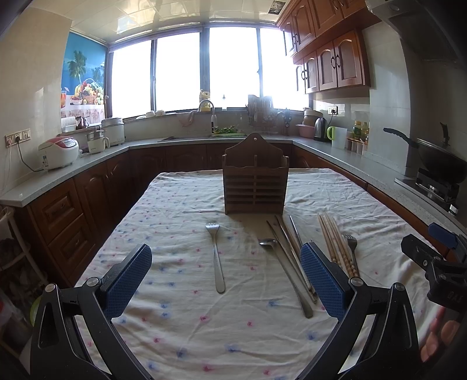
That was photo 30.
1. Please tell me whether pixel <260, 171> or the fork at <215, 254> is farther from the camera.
pixel <260, 171>
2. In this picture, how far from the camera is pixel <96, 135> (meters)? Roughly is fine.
1.2
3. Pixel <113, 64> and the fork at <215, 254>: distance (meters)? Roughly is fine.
2.7
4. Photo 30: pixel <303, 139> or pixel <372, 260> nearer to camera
pixel <372, 260>
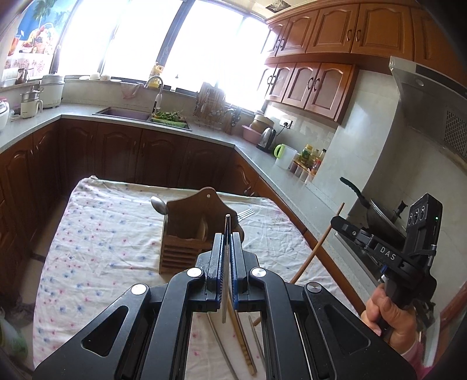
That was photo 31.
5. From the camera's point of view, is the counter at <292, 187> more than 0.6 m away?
Yes.
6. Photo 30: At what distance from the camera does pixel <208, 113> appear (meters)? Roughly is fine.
1.8
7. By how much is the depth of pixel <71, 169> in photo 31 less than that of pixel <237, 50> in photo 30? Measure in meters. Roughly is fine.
0.6
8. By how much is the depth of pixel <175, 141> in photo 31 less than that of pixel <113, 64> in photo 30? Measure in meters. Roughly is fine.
0.4
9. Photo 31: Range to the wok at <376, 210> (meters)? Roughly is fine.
0.5
